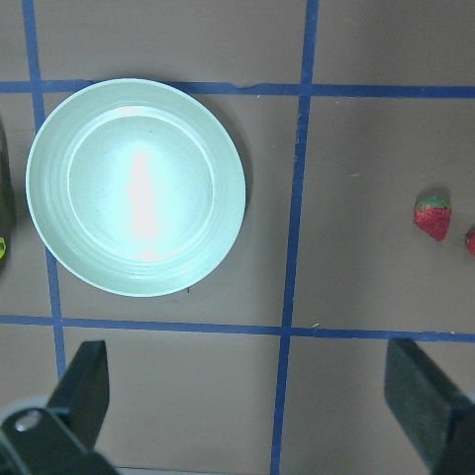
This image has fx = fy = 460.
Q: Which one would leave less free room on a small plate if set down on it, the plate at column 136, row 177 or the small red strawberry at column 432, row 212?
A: the plate
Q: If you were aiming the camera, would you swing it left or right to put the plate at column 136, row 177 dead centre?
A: left
